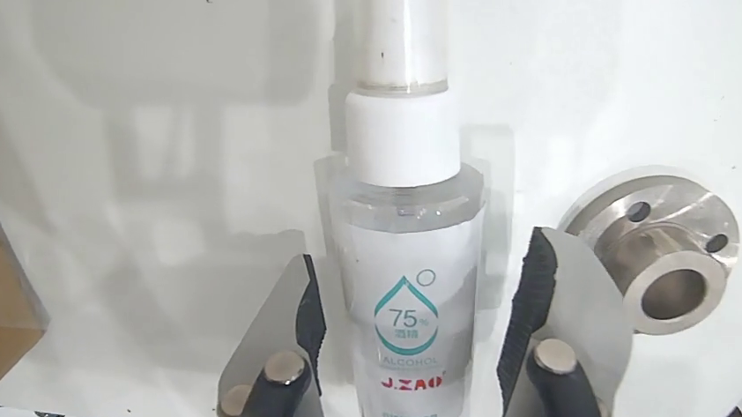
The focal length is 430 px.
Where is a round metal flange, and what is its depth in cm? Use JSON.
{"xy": [668, 240], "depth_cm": 12.0}
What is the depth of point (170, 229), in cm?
13.7
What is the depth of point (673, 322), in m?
0.127
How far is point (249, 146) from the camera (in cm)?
12.2
